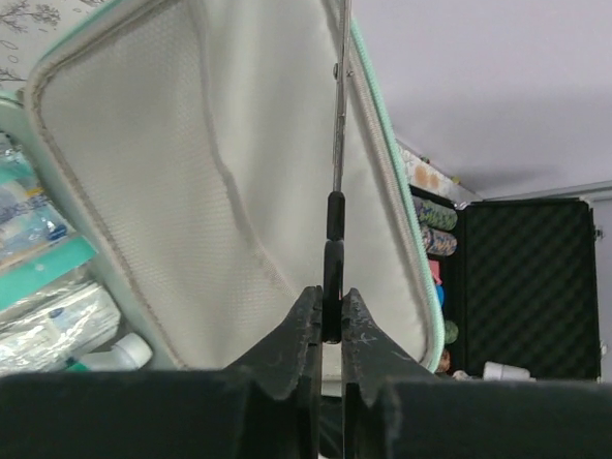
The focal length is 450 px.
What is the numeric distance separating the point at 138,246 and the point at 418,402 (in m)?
0.30

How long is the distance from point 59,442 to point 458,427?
0.03m

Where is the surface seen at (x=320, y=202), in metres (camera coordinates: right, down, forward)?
(0.008, -0.014, 0.230)

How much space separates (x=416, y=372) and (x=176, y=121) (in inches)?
8.40

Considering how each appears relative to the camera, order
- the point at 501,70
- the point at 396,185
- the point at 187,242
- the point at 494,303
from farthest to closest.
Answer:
the point at 494,303
the point at 501,70
the point at 187,242
the point at 396,185

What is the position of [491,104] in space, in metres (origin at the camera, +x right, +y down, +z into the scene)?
(0.261, -0.175, 0.608)

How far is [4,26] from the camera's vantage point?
378mm

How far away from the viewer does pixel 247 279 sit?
0.27 m

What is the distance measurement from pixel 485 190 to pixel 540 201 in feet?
0.62

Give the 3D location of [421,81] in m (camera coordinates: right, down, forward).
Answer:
(0.154, -0.197, 0.584)

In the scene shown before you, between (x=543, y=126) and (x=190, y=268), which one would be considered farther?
(x=543, y=126)

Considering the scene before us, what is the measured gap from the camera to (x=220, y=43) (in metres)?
0.23

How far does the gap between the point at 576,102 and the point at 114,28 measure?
56.6 centimetres

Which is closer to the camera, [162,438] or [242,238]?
[162,438]

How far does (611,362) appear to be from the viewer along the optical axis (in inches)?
27.59

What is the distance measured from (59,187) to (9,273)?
6.8cm

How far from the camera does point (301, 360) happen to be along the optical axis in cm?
8.3

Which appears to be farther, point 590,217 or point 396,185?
point 590,217

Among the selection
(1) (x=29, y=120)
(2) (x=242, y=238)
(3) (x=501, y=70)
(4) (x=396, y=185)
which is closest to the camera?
(4) (x=396, y=185)

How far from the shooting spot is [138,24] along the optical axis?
24.1 centimetres

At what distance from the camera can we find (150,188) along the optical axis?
284mm

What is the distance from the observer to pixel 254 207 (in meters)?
0.25

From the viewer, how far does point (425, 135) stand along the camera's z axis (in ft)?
2.38
